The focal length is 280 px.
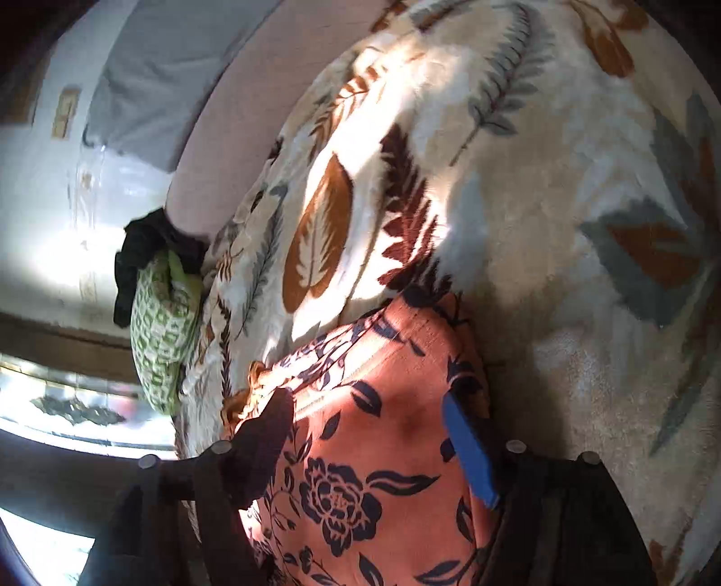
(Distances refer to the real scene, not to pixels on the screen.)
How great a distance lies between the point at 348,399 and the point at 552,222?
0.155m

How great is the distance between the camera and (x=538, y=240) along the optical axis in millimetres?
116

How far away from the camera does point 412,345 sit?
135 millimetres

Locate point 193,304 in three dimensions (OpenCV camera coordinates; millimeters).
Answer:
(-386, -31, 536)

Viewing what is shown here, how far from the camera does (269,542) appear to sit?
8.19 inches

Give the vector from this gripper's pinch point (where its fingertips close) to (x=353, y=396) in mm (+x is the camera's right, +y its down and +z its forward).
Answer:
(-8, 11, 35)

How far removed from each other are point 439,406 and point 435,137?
188 millimetres

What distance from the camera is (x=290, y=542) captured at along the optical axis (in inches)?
7.11

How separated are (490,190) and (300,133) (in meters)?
0.331

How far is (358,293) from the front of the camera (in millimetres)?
215

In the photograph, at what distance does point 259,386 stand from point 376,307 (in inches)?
6.28

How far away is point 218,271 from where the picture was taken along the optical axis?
1.799 feet

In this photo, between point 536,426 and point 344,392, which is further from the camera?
point 344,392

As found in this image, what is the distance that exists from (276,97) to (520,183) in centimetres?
42.8

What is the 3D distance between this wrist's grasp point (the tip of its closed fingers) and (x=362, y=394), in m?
0.031

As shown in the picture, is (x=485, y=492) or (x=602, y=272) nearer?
(x=485, y=492)

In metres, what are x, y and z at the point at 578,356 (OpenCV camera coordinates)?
(0.093, 0.017, 0.095)

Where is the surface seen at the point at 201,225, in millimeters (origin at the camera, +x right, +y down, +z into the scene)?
(-354, -199, 497)

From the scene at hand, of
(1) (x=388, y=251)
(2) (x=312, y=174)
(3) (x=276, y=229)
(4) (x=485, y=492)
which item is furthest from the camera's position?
(3) (x=276, y=229)

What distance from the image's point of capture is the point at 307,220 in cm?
29.6

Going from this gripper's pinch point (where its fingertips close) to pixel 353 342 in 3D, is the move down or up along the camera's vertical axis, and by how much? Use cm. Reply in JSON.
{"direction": "up", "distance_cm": 2.1}

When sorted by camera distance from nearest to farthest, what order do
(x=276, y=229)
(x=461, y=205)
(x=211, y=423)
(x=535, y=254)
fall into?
(x=535, y=254) → (x=461, y=205) → (x=276, y=229) → (x=211, y=423)

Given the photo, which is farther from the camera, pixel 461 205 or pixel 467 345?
pixel 461 205

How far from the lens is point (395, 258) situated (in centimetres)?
19.2

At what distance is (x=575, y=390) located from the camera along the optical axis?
0.093 metres

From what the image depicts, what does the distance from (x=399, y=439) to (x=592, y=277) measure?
0.124 meters

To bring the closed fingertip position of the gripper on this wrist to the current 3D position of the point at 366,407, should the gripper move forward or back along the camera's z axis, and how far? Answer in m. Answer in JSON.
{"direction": "forward", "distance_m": 0.026}
